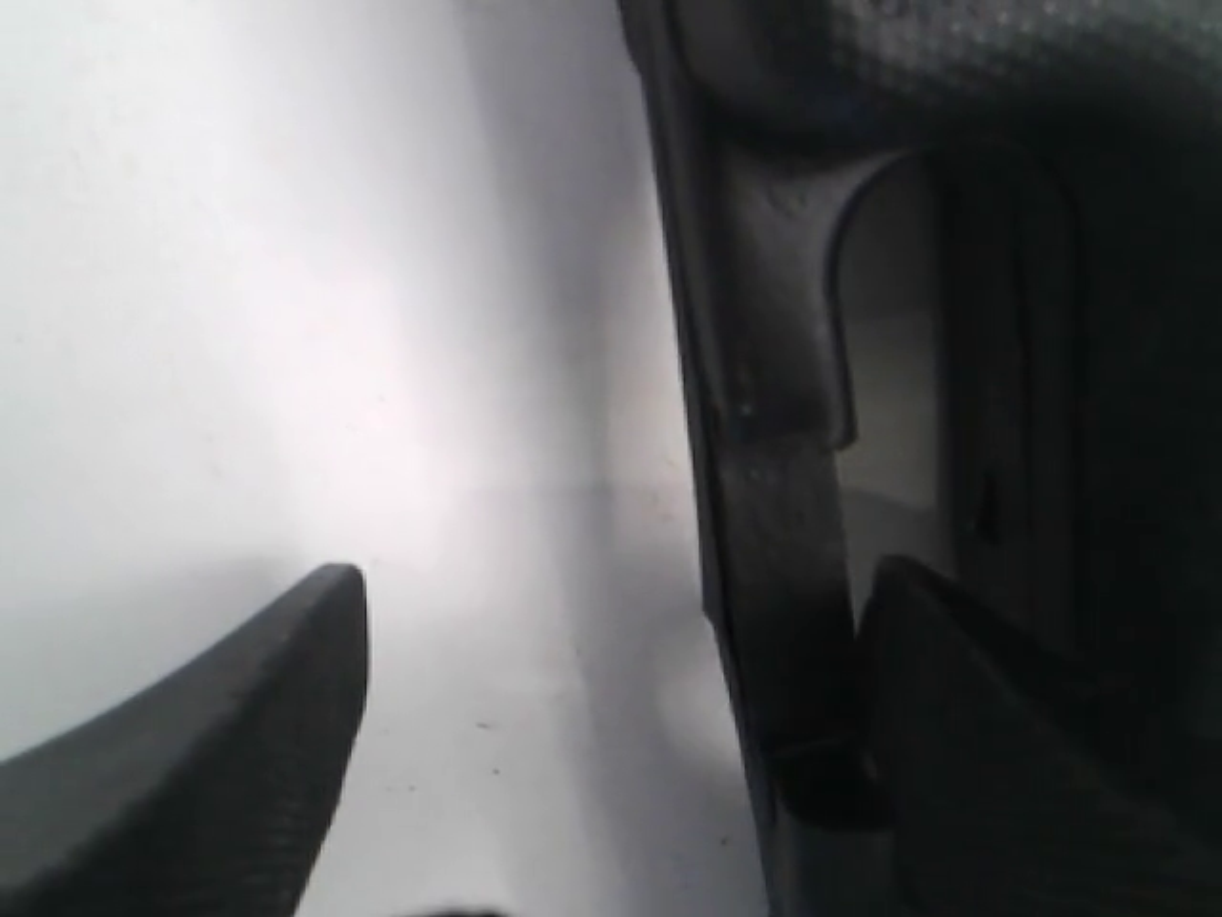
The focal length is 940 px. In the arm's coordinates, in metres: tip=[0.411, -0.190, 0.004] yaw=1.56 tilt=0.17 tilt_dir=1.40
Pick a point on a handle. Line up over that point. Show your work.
Handle: at (774, 556)
Spot straight below the gripper: (591, 564)
Gap right in the picture ~ 0.016 m
Gap up in the picture ~ 0.019 m
Picture right, in the arm's axes = (cos(yaw), sin(yaw)) = (cos(1.56), sin(1.56)) = (0.011, 1.000)
Picture up, in the arm's axes = (-sin(yaw), cos(yaw)) = (-1.000, 0.011)
Move = gap right * picture right + gap up * picture up = 0.016 * (0.011, 1.000) + 0.019 * (-1.000, 0.011) = (-0.019, 0.016) m
Goal = tip + move = (0.411, -0.190) + (-0.019, 0.016) = (0.392, -0.174) m
Length of the move = sqrt((-0.019)**2 + 0.016**2) = 0.025 m
Lined up before moving (within 0.02 m)? 0.025 >= 0.02, so no
